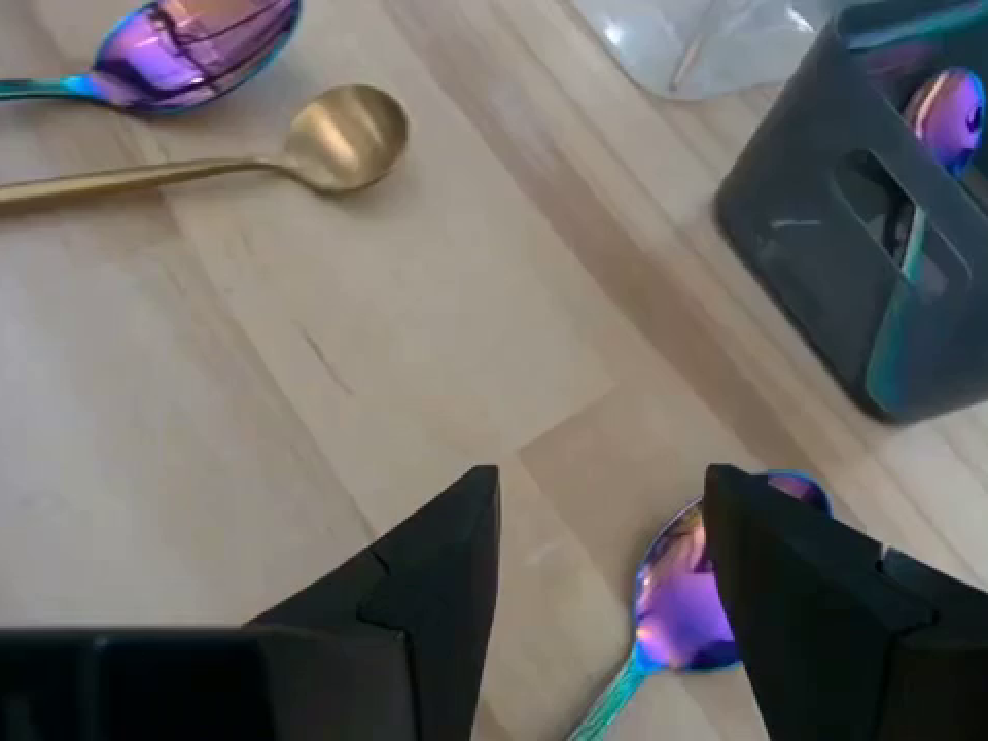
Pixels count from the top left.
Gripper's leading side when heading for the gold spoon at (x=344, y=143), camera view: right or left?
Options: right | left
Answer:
left
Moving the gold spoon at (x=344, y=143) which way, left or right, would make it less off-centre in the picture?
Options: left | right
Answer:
right
